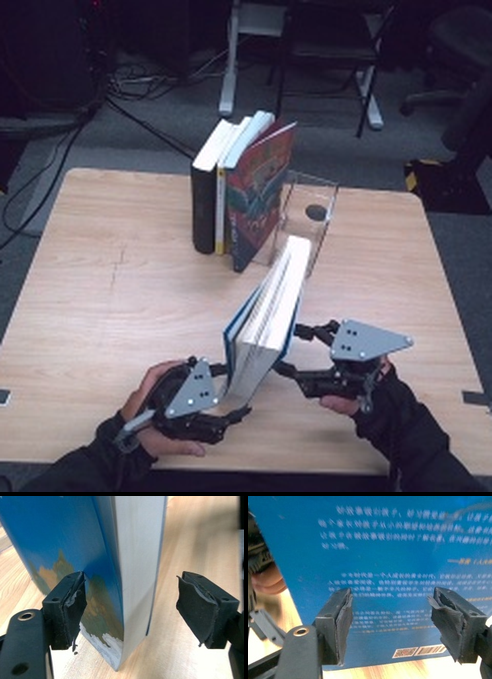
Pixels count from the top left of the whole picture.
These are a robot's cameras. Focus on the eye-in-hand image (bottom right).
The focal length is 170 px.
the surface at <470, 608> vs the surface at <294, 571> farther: surface at <294, 571>
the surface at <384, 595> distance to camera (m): 0.118
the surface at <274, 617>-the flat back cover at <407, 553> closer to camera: flat back cover at <407, 553>
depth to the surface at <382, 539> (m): 0.088
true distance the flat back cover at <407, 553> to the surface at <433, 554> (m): 0.016
